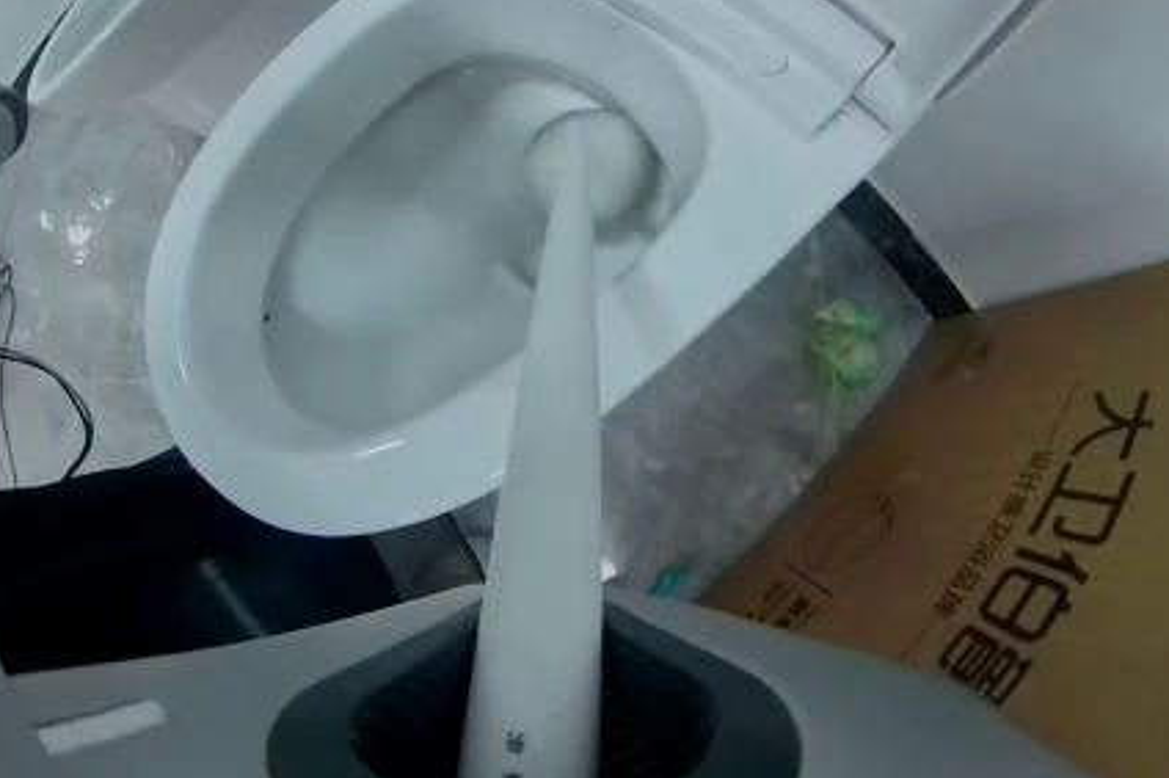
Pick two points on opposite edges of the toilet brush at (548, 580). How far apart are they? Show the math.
True span ≈ 2.5 cm
Edge pixels: (485, 572), (603, 587)
Span in pixels = √((603 - 485)² + (587 - 572)²) = 119 px
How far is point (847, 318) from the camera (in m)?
0.553
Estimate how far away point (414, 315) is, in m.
0.421
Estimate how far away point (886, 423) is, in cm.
52.6
